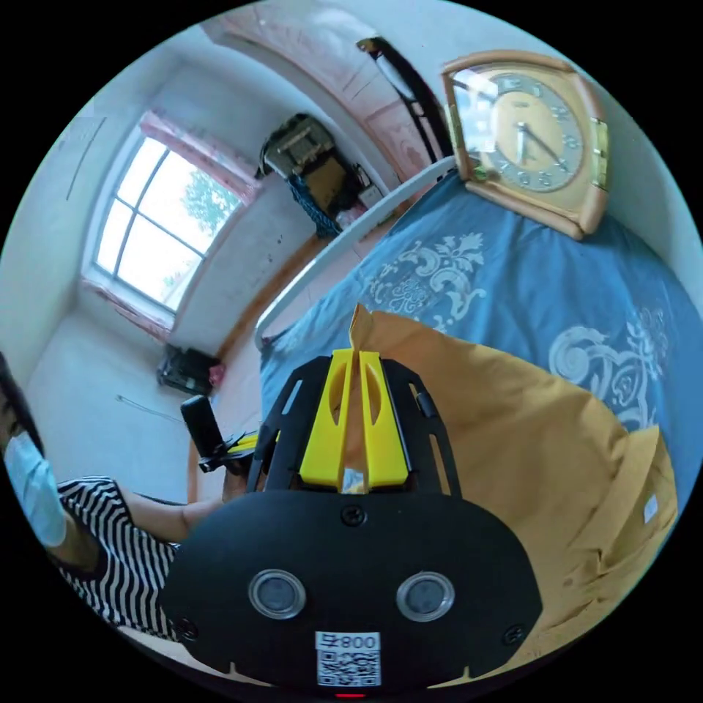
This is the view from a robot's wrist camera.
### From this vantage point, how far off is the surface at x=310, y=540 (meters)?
0.04 meters

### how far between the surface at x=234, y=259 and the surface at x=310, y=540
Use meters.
2.78 meters

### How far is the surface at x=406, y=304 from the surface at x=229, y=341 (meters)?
3.23 meters

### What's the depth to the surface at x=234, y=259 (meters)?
2.08 meters

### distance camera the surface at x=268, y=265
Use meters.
2.28 meters

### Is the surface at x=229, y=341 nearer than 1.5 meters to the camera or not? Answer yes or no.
no

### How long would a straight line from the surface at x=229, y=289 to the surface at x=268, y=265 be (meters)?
0.62 meters

